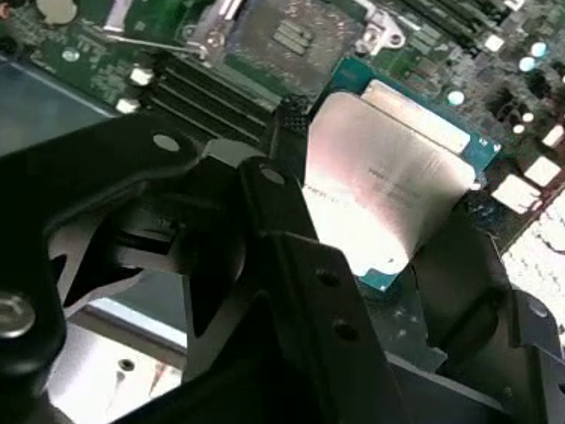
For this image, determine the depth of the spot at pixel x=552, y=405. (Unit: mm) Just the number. 83
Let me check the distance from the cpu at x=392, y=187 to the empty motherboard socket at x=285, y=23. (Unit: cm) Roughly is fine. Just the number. 20
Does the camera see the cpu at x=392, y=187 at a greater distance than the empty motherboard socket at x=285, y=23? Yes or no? No.
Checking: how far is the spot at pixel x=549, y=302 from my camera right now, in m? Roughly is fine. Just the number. 0.28
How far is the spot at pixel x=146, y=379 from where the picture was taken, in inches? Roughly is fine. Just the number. 18
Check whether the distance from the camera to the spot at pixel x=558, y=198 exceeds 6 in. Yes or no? Yes.
